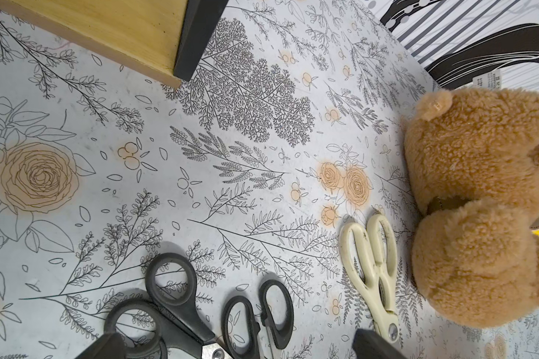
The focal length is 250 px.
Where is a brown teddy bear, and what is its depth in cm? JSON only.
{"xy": [494, 147], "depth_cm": 24.4}
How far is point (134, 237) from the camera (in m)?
0.165
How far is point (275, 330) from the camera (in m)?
0.199
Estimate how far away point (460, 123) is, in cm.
25.4
